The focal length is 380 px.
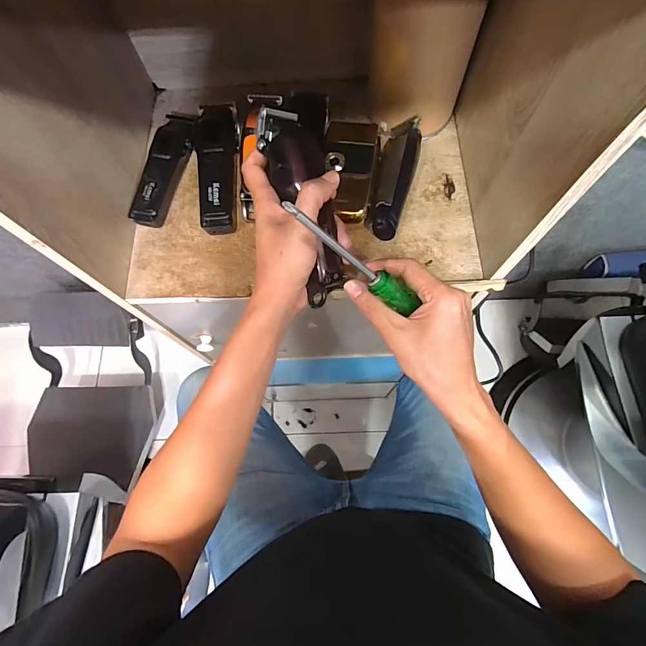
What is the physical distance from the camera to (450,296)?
30.7 cm

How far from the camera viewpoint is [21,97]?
0.900 feet

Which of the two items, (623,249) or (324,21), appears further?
(623,249)

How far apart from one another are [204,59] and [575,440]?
119.4cm

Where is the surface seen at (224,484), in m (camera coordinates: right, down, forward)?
(-0.095, 0.155, 0.363)

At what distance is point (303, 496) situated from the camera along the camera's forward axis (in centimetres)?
58.1

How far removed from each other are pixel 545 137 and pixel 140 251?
1.291ft

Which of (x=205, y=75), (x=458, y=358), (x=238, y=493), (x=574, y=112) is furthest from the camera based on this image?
(x=238, y=493)

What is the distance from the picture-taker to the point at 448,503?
1.929ft

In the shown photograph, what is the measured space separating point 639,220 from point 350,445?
1564mm

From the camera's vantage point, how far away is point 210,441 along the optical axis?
0.341m

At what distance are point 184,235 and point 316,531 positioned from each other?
363mm

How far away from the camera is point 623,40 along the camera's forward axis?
0.652 feet

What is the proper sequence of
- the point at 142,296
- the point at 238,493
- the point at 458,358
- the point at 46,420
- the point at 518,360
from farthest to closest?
the point at 518,360, the point at 46,420, the point at 238,493, the point at 142,296, the point at 458,358

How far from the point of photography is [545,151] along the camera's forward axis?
0.891 feet

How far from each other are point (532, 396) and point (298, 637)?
1.100 metres

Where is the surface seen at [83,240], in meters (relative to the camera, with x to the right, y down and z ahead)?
(-0.212, -0.073, 0.336)

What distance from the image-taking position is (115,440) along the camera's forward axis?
3.478ft

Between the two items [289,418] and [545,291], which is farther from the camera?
[289,418]

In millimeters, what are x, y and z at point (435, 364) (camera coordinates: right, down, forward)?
(94, 35, 315)

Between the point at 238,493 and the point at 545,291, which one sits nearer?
the point at 238,493

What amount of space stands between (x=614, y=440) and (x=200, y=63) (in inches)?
34.76

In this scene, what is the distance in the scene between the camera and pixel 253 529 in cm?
56.2
